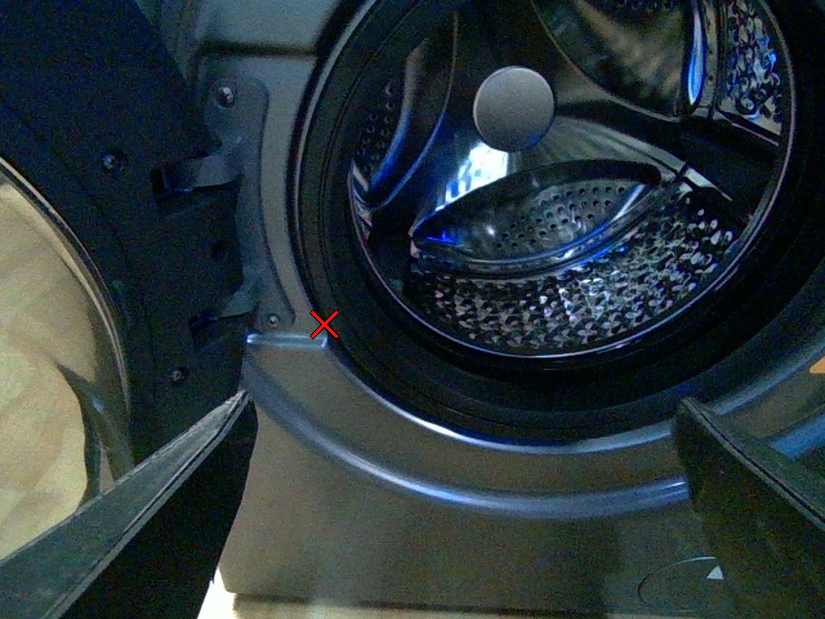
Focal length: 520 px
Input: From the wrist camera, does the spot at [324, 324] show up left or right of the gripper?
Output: left
